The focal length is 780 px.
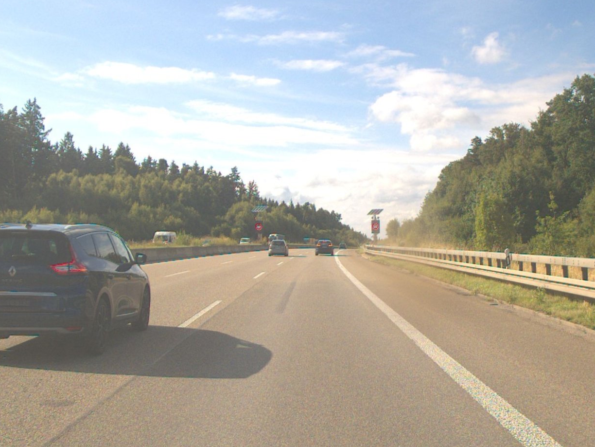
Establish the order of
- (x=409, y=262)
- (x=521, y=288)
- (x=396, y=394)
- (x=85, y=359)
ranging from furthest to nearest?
(x=409, y=262) > (x=521, y=288) > (x=85, y=359) > (x=396, y=394)

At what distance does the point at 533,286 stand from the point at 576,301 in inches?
137

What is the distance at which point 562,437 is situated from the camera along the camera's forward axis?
20.0 feet

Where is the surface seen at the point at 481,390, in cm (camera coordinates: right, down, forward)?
(192, 166, 810)

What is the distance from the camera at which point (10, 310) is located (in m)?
7.91

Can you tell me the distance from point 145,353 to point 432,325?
6142mm

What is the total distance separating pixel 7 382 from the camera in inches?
325

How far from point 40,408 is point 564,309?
39.2 ft

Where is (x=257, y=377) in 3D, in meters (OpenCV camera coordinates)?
(-0.45, 1.65, 8.84)

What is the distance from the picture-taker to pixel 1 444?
5.82m

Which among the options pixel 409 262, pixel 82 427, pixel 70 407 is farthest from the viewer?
pixel 409 262

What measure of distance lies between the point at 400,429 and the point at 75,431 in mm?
2603

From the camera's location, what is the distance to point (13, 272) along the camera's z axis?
8.12 m

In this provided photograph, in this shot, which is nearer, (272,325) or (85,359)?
(85,359)

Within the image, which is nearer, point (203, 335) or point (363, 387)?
point (363, 387)

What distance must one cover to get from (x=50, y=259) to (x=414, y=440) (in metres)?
4.56

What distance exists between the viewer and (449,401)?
7.57 metres

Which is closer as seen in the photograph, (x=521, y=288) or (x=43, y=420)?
(x=43, y=420)

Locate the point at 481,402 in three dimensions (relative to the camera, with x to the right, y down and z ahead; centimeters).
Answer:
(177, 163, 745)

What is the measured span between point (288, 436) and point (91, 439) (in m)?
1.50

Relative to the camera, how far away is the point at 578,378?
886 centimetres

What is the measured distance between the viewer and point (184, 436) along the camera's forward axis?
6090mm

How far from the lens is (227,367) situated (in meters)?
9.44
